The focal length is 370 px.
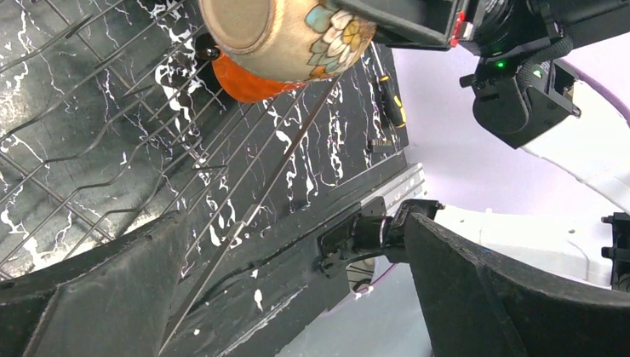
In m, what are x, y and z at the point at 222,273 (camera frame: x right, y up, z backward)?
(-0.107, -0.109, -0.423)

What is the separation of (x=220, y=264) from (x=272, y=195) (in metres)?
0.115

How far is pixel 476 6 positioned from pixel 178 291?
361 mm

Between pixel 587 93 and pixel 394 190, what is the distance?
44.8 centimetres

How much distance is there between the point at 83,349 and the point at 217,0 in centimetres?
17.8

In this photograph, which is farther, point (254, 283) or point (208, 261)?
point (254, 283)

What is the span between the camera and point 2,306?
0.180 ft

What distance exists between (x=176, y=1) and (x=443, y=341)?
1.341 ft

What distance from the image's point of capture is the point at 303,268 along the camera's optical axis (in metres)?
0.531

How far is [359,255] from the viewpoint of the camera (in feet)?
1.948

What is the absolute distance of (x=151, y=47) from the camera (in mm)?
361

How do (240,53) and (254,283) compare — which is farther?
(254,283)

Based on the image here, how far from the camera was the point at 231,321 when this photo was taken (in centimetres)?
42.7

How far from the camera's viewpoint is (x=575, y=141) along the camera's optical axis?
317mm

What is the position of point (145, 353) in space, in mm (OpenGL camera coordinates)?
(-50, -52, -107)

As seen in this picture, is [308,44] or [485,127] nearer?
[308,44]

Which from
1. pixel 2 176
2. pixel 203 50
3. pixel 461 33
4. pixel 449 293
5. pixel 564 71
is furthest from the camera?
pixel 203 50

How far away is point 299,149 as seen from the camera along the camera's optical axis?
1.734ft

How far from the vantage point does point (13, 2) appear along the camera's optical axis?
0.275m

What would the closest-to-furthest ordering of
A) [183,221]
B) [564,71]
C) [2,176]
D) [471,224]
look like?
[183,221]
[2,176]
[564,71]
[471,224]

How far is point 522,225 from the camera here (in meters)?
0.458

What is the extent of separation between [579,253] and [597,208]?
1.094 feet

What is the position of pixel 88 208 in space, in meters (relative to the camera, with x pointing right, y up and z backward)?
(-0.198, -0.026, -0.313)
